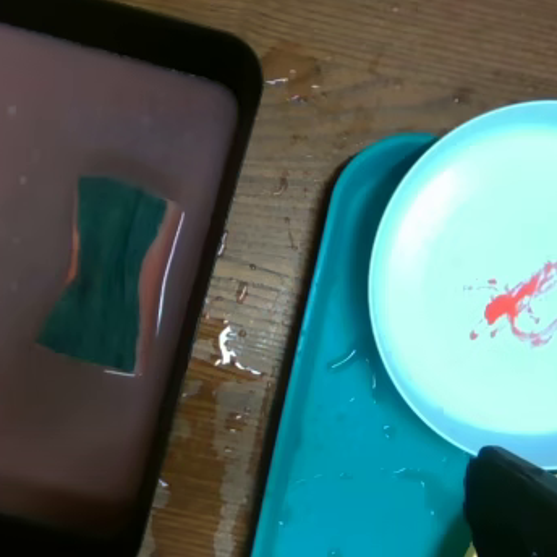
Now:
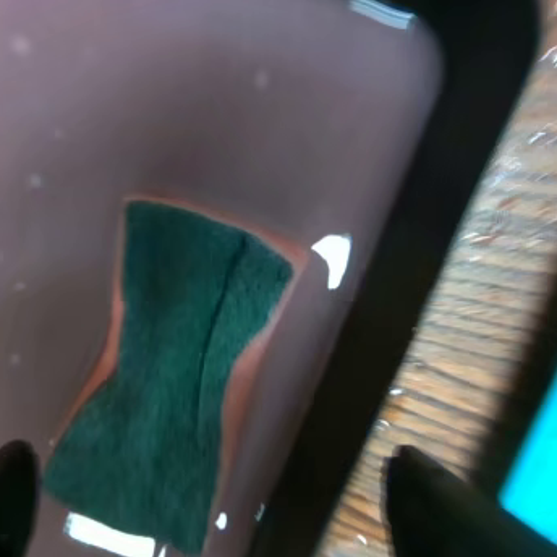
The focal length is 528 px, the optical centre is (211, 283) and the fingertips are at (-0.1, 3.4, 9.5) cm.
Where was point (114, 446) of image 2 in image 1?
[78, 309]
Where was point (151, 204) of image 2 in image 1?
[91, 177]
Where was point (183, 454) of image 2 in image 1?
[118, 310]
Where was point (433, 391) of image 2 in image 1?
[261, 280]
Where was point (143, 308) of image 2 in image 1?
[90, 231]
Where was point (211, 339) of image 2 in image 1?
[128, 243]
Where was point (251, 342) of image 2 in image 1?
[150, 244]
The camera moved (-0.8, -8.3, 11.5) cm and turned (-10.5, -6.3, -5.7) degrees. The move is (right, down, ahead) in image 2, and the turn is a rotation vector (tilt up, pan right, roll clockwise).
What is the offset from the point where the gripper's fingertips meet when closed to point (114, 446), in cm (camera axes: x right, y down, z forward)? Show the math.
In image 1: (78, 309)
Lens distortion: small
Without the rotation = (78, 309) rotated by (10.5, 6.3, 5.7) degrees = (140, 202)
Shift in y = 202 − 446 = -244 px
Pixels from centre = 202 − 283 = -81 px
Depth = (focal length × move down − pixels from centre × move ahead) ÷ shift = (528 × (-8.3) − (-81) × 11.5) ÷ (-244) = (-4382.4 − (-931.5)) ÷ (-244) = -3450.9 ÷ (-244) = 14.1 cm
Right of the camera = (x − centre x) × depth ÷ focal length = (114 − 211) × 14.1 ÷ 528 = -2.6 cm
Down from the camera = (y − centre y) × depth ÷ focal length = (446 − 283) × 14.1 ÷ 528 = 4.4 cm
From the fingertips = (right, down, depth) − fingertips = (-2.6, 4.4, 14.1) − (-0.1, 3.4, 9.5) = (-2.5, 1.0, 4.6) cm
Between the fingers? no
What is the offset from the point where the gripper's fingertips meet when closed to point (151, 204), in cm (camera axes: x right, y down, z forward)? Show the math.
In image 1: (91, 177)
Lens distortion: small
Without the rotation = (91, 177) rotated by (10.5, 6.3, 5.7) degrees = (162, 65)
Shift in y = 65 − 204 = -139 px
Pixels from centre = 65 − 283 = -218 px
Depth = (focal length × move down − pixels from centre × move ahead) ÷ shift = (528 × (-8.3) − (-218) × 11.5) ÷ (-139) = (-4382.4 − (-2507)) ÷ (-139) = -1875.4 ÷ (-139) = 13.5 cm
Right of the camera = (x − centre x) × depth ÷ focal length = (151 − 211) × 13.5 ÷ 528 = -1.5 cm
Down from the camera = (y − centre y) × depth ÷ focal length = (204 − 283) × 13.5 ÷ 528 = -2.0 cm
From the fingertips = (right, down, depth) − fingertips = (-1.5, -2.0, 13.5) − (-0.1, 3.4, 9.5) = (-1.4, -5.4, 4.0) cm
Between the fingers? no
